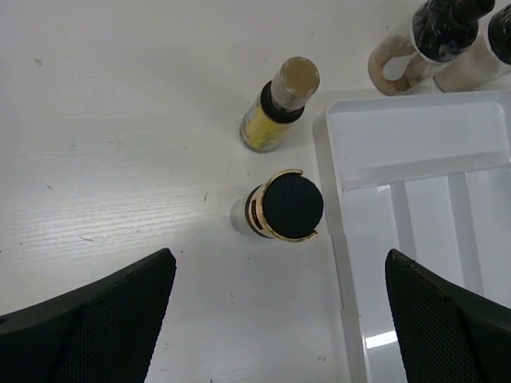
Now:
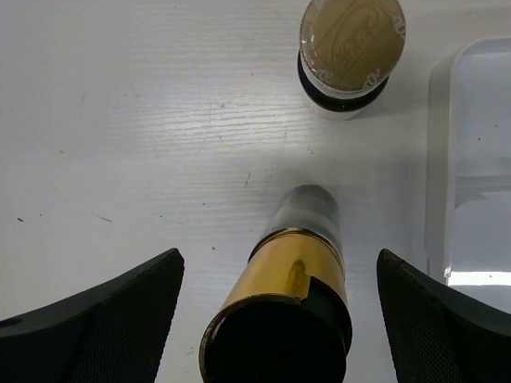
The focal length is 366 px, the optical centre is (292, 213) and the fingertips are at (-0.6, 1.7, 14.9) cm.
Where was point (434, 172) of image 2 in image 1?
[326, 177]
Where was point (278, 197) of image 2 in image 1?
[229, 208]
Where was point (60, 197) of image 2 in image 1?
[44, 225]
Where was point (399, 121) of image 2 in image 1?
[299, 151]
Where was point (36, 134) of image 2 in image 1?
[26, 174]
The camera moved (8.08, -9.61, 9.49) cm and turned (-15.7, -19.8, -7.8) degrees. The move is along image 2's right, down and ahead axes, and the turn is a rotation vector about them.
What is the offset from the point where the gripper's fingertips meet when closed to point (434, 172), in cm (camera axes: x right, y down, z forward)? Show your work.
Same point in image 1: (326, 177)
Lens distortion: small
Corrected for the turn = (326, 177) rotated by (15.7, 19.8, 7.8) degrees = (485, 75)
Parallax in y = 75 - 172 = -97 px
Pixels from centre = 75 - 213 = -138 px
Depth = (focal length * move down - pixels from centre * move ahead) / parallax = (366 * (-9.61) - (-138) * 9.49) / (-97) = (-3517.26 - (-1309.62)) / (-97) = -2207.64 / (-97) = 22.8 cm
Right of the camera = (x - centre x) * depth / focal length = (434 - 292) * 22.8 / 366 = 8.8 cm
Down from the camera = (y - centre y) * depth / focal length = (172 - 213) * 22.8 / 366 = -2.6 cm
Offset = (right, down, depth) - fingertips = (8.8, -2.6, 22.8) - (-0.6, 1.7, 14.9) = (9.4, -4.3, 7.9) cm
If I closed now, would that point be between the fingertips? no
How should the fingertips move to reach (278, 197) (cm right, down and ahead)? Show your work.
Same point in image 1: (229, 208)
Lens distortion: small
Corrected for the turn = (229, 208) rotated by (15.7, 19.8, 7.8) degrees = (366, 104)
Parallax in y = 104 - 197 = -93 px
Pixels from centre = 104 - 213 = -109 px
Depth = (focal length * move down - pixels from centre * move ahead) / parallax = (366 * (-9.61) - (-109) * 9.49) / (-93) = (-3517.26 - (-1034.41)) / (-93) = -2482.85 / (-93) = 26.7 cm
Right of the camera = (x - centre x) * depth / focal length = (278 - 292) * 26.7 / 366 = -1.0 cm
Down from the camera = (y - centre y) * depth / focal length = (197 - 213) * 26.7 / 366 = -1.2 cm
Offset = (right, down, depth) - fingertips = (-1.0, -1.2, 26.7) - (-0.6, 1.7, 14.9) = (-0.4, -2.9, 11.8) cm
If I closed now, would that point be between the fingertips? no
